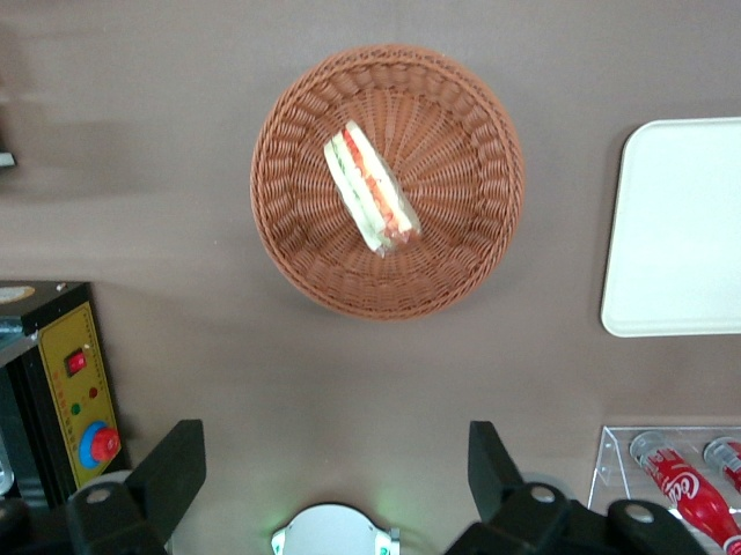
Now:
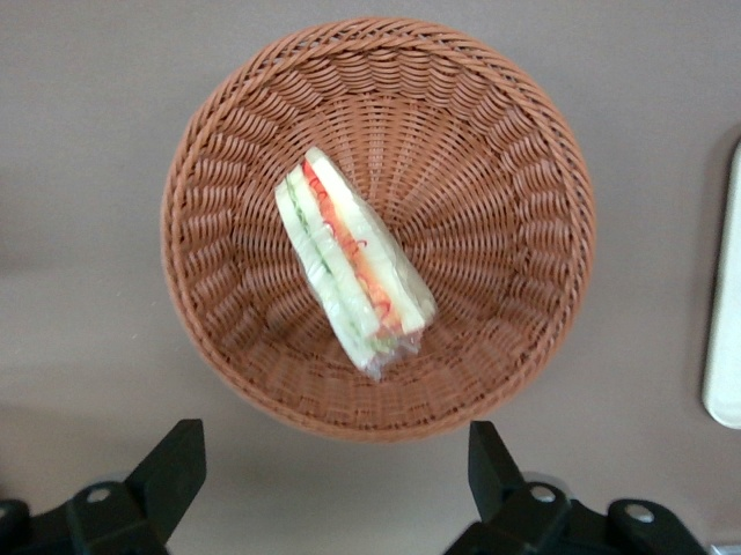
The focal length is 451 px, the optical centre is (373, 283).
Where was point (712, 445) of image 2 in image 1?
[606, 351]
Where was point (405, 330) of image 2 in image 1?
[400, 229]
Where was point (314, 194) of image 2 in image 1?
[350, 150]
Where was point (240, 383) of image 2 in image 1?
[290, 272]
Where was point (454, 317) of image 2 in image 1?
[433, 242]
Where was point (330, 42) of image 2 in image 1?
[368, 57]
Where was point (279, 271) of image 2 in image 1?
[320, 201]
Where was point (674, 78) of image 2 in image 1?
[587, 93]
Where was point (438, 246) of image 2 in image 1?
[426, 193]
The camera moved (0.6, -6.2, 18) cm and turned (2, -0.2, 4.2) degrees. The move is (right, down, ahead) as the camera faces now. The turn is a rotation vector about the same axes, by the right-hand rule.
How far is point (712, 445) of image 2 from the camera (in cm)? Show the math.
In image 1: (606, 351)
Lens distortion: small
Without the rotation = (606, 351) rotated by (-2, 0.2, -4.2) degrees = (614, 350)
Shift in x = 614 − 712 = -98 px
Pixels from centre = 614 − 373 = 241 px
Depth = (focal length × move right − pixels from centre × move ahead) / shift = (451 × 0.6 − 241 × 18) / (-98) = (270.6 − 4338) / (-98) = -4067.4 / (-98) = 41.5 cm
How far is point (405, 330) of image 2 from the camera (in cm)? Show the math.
In image 1: (400, 229)
Lens distortion: small
Without the rotation = (400, 229) rotated by (-2, 0.2, -4.2) degrees = (398, 243)
Shift in y = 243 − 330 = -87 px
Pixels from centre = 243 − 283 = -40 px
Depth = (focal length × move down − pixels from centre × move ahead) / shift = (451 × (-6.2) − (-40) × 18) / (-87) = (-2796.2 − (-720)) / (-87) = -2076.2 / (-87) = 23.9 cm
